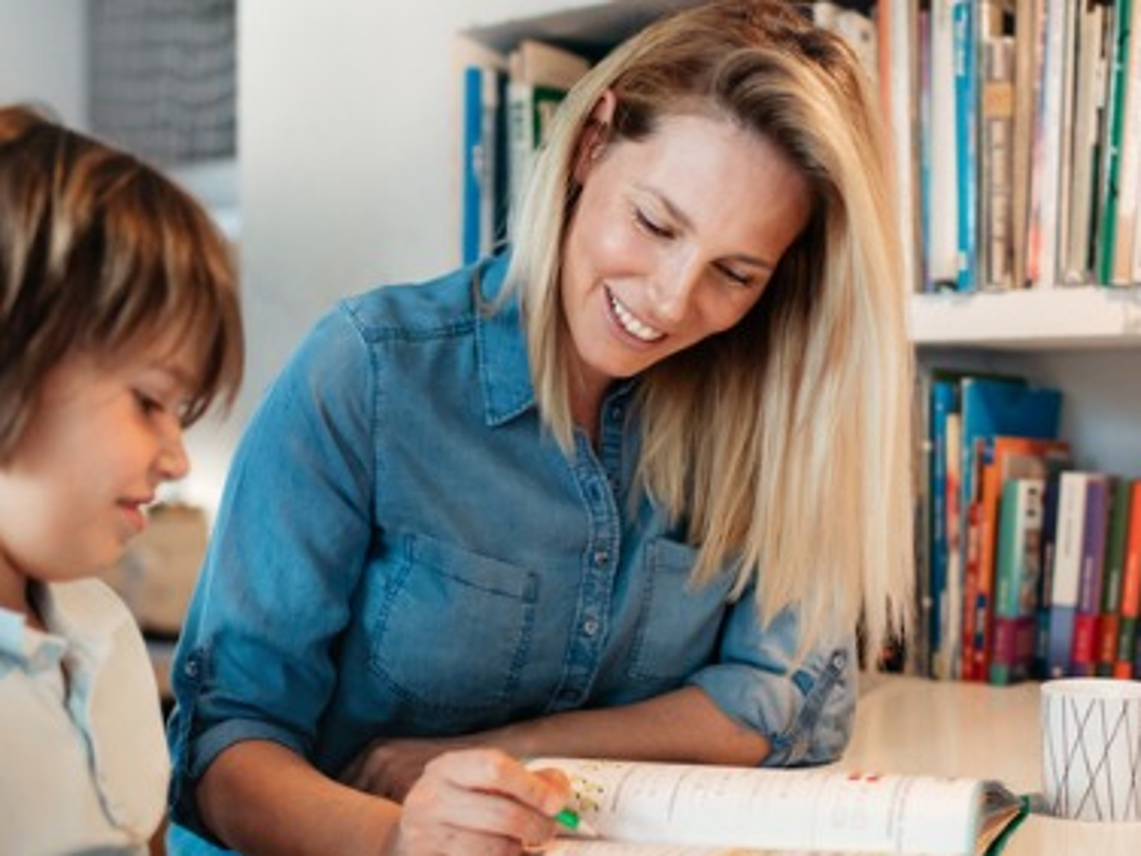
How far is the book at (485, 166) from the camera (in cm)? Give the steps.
Endpoints: (478, 41), (478, 261)
True size ≈ 21.9 cm
Size in pixels = 261 - 41 = 220 px
Focal length ≈ 1610 px
Distance = focal length * true size / size in pixels = 1610 * 21.9 / 220 = 160.3 cm
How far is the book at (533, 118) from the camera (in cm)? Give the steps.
Endpoints: (586, 58), (507, 234)
True size ≈ 19.1 cm
Size in pixels = sqrt((586 - 507)^2 + (234 - 58)^2) = 193 px
Distance = focal length * true size / size in pixels = 1610 * 19.1 / 193 = 159.3 cm
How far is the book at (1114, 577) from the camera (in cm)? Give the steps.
Endpoints: (1114, 477), (1110, 676)
True size ≈ 18.3 cm
Size in pixels = sqrt((1114 - 1110)^2 + (676 - 477)^2) = 199 px
Distance = focal length * true size / size in pixels = 1610 * 18.3 / 199 = 148.1 cm
